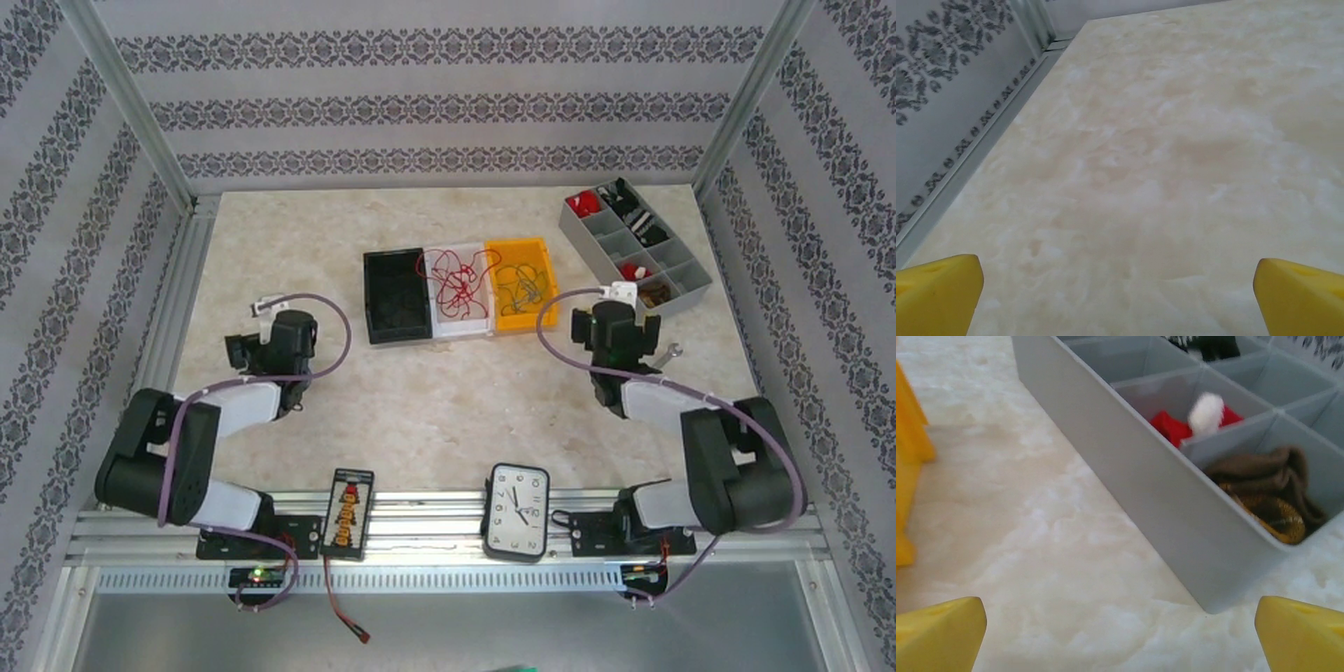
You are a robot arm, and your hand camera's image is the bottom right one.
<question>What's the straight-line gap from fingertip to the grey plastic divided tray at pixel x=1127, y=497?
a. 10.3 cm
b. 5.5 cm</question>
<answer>a.</answer>
